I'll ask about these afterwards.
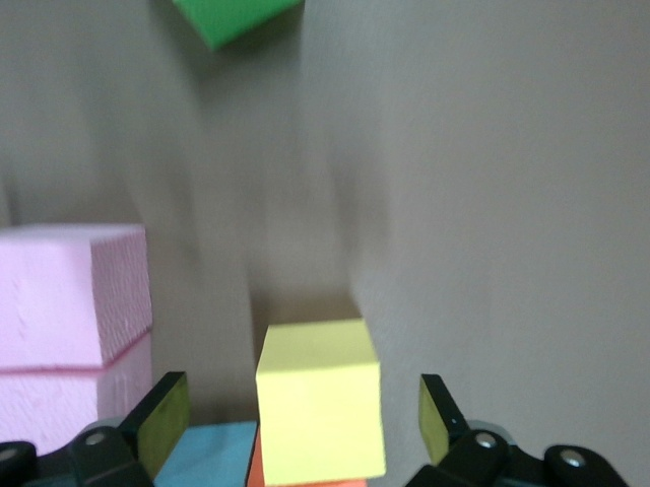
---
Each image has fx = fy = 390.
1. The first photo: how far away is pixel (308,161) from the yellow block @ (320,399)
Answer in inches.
5.1 inches
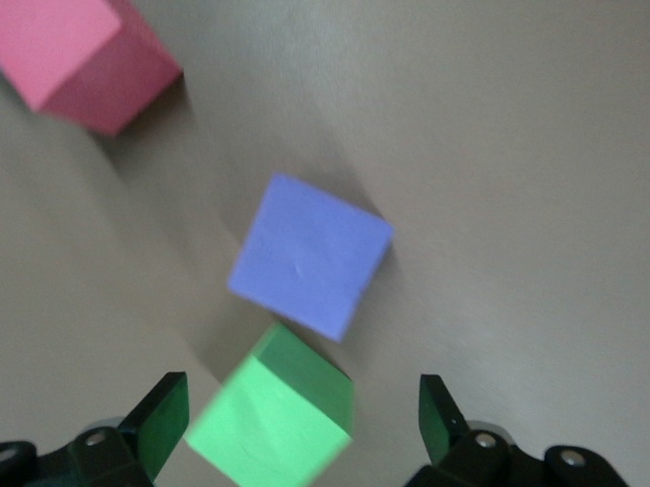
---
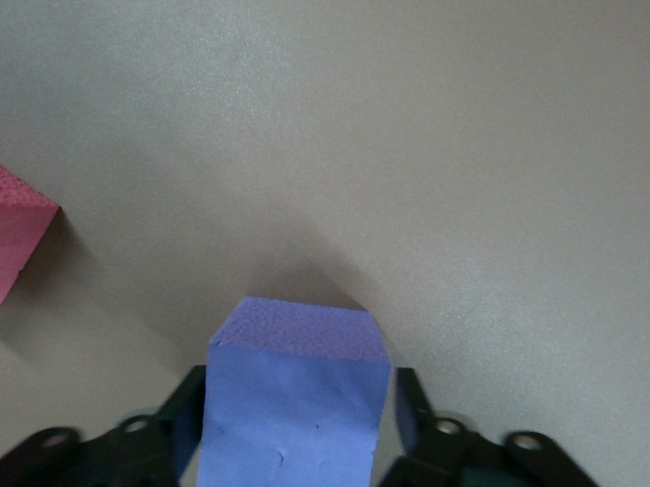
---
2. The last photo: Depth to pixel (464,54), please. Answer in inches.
6.9 inches
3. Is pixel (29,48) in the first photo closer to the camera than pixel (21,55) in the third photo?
no
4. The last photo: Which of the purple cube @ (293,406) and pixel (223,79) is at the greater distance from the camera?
pixel (223,79)
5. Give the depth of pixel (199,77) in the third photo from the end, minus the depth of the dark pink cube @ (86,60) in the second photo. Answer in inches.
1.4 inches
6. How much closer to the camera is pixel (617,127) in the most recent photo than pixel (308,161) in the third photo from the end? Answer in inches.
1.8 inches
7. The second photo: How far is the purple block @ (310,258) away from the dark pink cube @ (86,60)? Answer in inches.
5.5 inches
